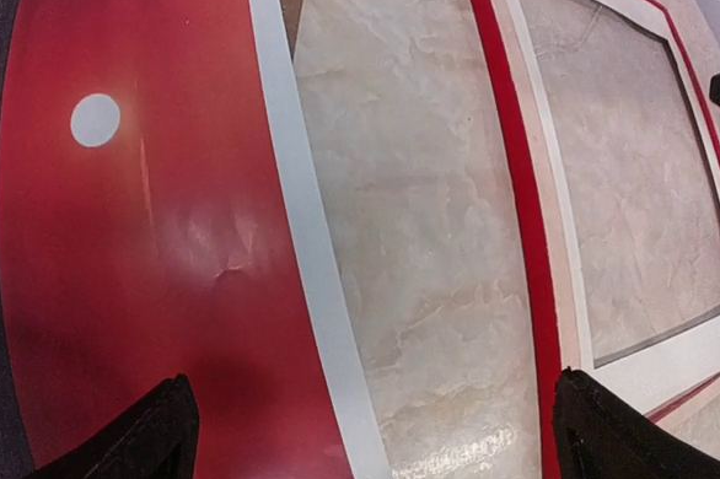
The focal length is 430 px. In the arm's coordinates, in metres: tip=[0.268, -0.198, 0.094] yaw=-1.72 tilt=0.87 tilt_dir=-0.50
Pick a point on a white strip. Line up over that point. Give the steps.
White strip: at (343, 367)
Where the gripper would land: (297, 378)
Error right in the picture ≈ 0.021 m
Error up in the picture ≈ 0.004 m
Picture right, in the arm's axes = (cos(yaw), sin(yaw)) = (cos(-1.72), sin(-1.72)) = (-0.149, -0.989)
Picture up, in the arm's axes = (-sin(yaw), cos(yaw)) = (0.989, -0.149)
Move = error right * picture right + error up * picture up = 0.021 * (-0.149, -0.989) + 0.004 * (0.989, -0.149) = (0.001, -0.021) m
Target = tip + move = (0.268, -0.198) + (0.001, -0.021) = (0.269, -0.219) m
Length of the move = sqrt(0.001^2 + (-0.021)^2) = 0.021 m
Lined up before moving (within 0.02 m)? 0.021 >= 0.02, so no
